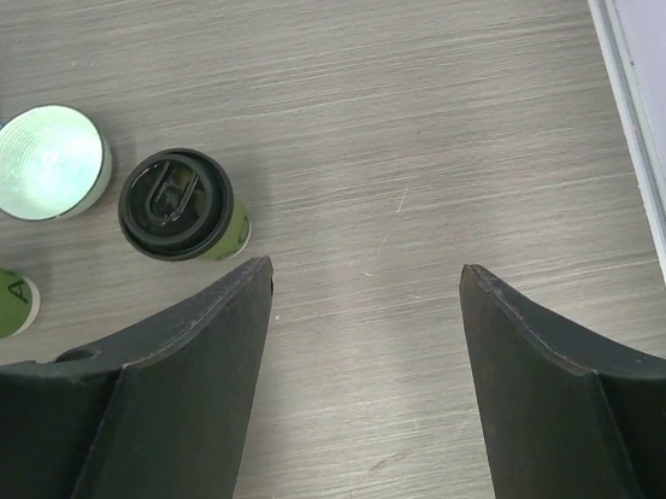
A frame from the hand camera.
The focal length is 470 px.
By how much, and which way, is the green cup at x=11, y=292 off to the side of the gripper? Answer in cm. left: 32.4
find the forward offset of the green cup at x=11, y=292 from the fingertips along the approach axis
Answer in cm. 13.6
